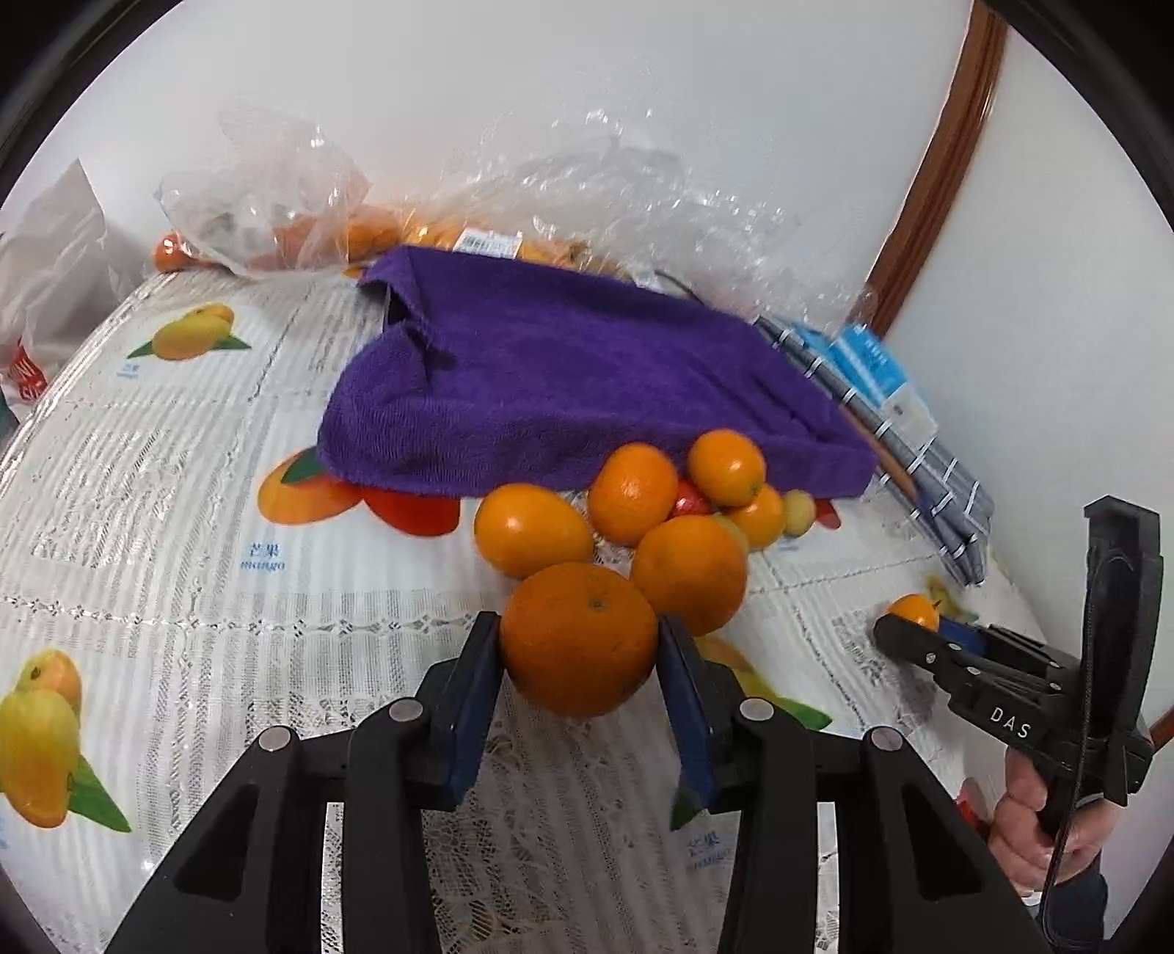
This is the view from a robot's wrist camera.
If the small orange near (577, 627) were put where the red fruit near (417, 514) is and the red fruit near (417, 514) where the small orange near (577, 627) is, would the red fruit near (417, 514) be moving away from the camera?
no
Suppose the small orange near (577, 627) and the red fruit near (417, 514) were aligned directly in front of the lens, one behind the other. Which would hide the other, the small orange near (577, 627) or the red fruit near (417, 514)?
the small orange
